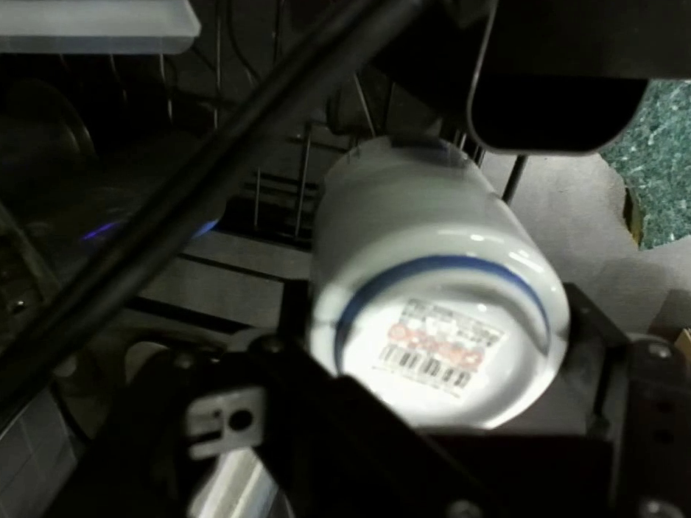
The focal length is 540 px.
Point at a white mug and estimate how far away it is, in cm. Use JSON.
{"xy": [427, 238], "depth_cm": 13.4}
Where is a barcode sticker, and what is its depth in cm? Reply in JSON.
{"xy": [438, 348], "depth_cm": 14.3}
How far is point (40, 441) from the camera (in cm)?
55.7
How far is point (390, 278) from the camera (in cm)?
13.4
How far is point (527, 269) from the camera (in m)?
0.137
